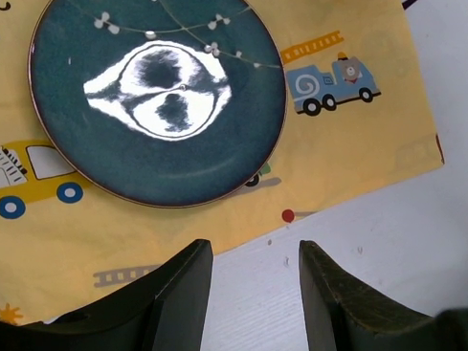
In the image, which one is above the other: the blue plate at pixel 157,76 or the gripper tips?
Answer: the blue plate at pixel 157,76
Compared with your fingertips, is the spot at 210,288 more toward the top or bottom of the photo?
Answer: bottom
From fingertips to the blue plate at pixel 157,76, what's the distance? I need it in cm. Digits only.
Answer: 24.5
